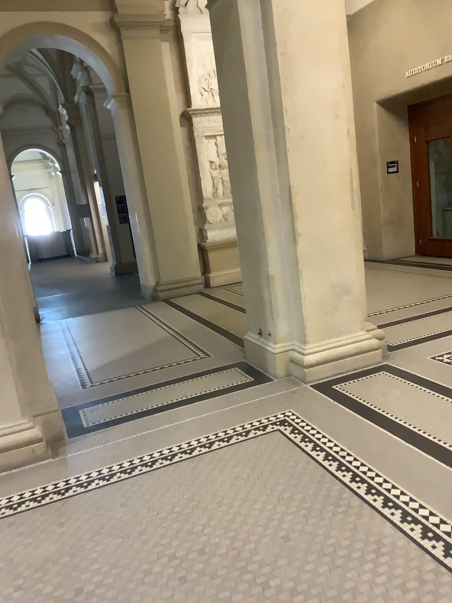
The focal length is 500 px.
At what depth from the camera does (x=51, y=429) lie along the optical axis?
11.0 ft

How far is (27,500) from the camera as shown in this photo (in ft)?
8.98

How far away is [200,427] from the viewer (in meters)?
3.36

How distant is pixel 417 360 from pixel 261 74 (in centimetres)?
250

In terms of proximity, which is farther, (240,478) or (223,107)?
(223,107)

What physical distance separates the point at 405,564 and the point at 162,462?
4.78ft

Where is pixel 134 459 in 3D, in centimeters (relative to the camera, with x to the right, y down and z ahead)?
(-55, 95, 302)

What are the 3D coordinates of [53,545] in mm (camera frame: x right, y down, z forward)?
(-803, 1134, 2357)

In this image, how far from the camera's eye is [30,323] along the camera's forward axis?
3.34 meters

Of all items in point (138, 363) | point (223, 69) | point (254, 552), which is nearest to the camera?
point (254, 552)

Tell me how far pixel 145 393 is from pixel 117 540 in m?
1.78

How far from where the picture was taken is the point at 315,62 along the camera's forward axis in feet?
11.8

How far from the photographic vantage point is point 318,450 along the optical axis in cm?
287

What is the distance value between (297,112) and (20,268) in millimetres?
2196

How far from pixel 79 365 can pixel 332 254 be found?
2.65 meters

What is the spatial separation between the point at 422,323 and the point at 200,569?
3524 millimetres

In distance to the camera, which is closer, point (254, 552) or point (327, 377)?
point (254, 552)

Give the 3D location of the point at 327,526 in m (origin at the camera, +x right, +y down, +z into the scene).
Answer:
(0.45, 0.99, 2.23)

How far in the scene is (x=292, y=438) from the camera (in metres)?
3.04

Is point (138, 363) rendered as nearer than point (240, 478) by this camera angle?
No

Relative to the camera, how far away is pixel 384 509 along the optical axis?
2.29 meters

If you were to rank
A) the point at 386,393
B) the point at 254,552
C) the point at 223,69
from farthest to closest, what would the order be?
the point at 223,69 > the point at 386,393 > the point at 254,552

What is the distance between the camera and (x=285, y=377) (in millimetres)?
3988
